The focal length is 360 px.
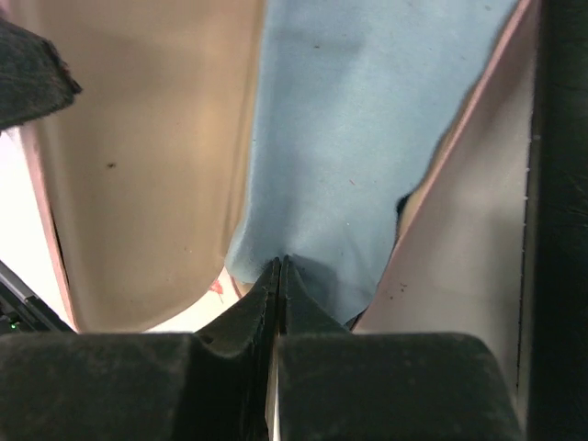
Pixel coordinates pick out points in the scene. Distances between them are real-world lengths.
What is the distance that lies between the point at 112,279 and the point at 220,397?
8.5cm

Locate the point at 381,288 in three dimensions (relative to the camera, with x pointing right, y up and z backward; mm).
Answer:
(32, -25, -134)

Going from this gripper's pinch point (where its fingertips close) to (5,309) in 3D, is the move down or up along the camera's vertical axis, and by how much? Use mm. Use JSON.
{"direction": "down", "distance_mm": 72}

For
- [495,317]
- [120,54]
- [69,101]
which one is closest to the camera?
[69,101]

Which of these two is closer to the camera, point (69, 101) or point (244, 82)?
point (69, 101)

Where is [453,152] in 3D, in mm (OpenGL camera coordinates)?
(46, 21, -106)

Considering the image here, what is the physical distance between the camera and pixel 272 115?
130mm

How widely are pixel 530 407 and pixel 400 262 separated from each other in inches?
2.25

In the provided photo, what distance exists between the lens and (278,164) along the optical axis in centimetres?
13.5

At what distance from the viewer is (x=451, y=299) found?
0.120 meters

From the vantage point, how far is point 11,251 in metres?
0.343

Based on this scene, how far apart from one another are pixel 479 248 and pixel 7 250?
0.414m

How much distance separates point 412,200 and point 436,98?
0.107 ft

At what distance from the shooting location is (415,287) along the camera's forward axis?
12.6cm

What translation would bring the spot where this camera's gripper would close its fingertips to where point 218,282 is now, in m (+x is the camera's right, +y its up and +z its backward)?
(-0.034, -0.011, -0.035)

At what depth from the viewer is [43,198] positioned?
0.293 ft

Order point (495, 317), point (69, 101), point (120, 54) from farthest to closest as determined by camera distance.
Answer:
point (495, 317) → point (120, 54) → point (69, 101)

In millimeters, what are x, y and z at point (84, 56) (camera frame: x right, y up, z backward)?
(-51, 40, -85)

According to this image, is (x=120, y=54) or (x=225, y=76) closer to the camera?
(x=120, y=54)

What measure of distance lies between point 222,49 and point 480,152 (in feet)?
0.281

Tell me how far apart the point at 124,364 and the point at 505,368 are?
0.405 ft

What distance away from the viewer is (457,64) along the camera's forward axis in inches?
3.79

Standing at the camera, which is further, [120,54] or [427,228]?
[427,228]

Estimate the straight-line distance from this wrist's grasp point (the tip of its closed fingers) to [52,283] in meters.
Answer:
0.264

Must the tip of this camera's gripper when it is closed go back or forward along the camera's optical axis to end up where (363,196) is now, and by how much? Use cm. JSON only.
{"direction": "back", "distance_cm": 2.7}

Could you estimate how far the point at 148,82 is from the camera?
3.99 inches

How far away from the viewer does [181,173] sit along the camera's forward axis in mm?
125
